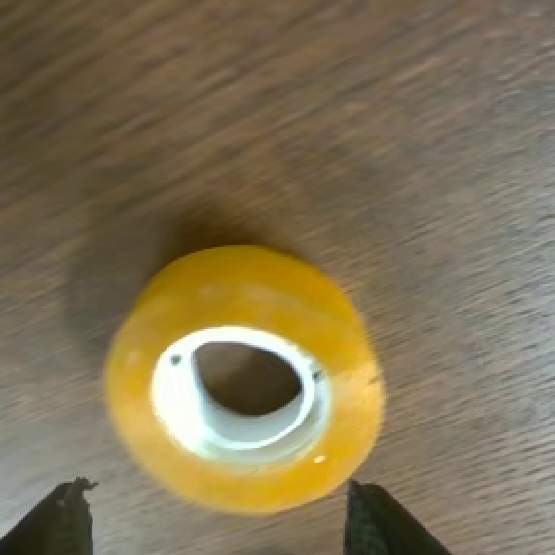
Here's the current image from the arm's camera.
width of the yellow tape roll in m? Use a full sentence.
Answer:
Side to side, the width of the yellow tape roll is about 0.056 m.
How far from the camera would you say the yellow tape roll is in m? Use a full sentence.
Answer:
The camera depth at the yellow tape roll is 0.122 m.
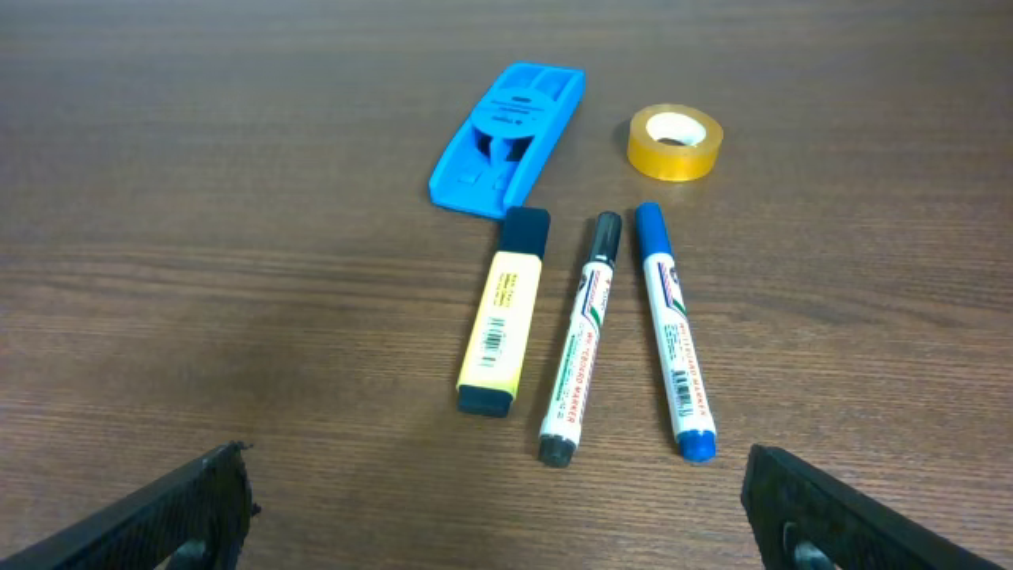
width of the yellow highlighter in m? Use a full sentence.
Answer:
Side to side, the width of the yellow highlighter is about 0.024 m.
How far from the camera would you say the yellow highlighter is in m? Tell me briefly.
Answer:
The camera depth at the yellow highlighter is 0.221 m.
